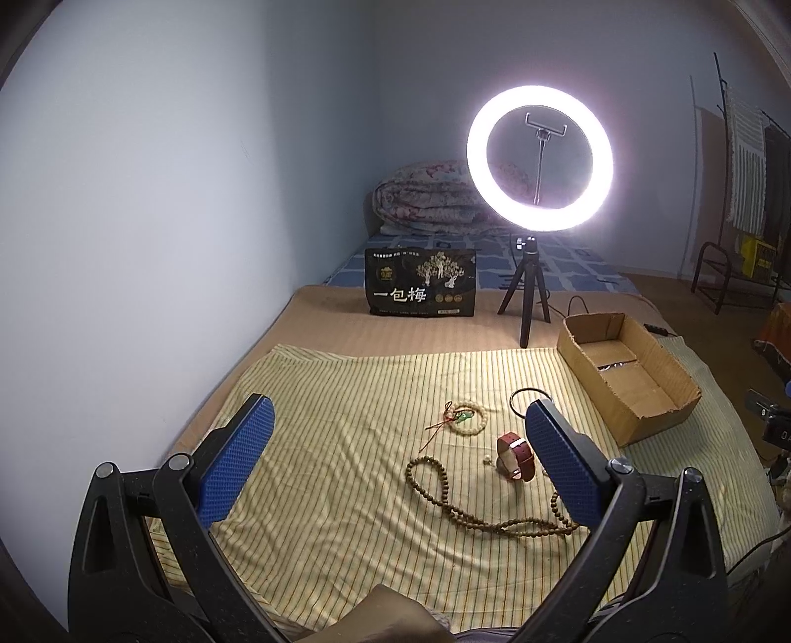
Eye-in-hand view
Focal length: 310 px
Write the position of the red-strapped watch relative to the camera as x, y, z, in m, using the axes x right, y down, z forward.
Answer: (0.129, 0.155, 0.284)
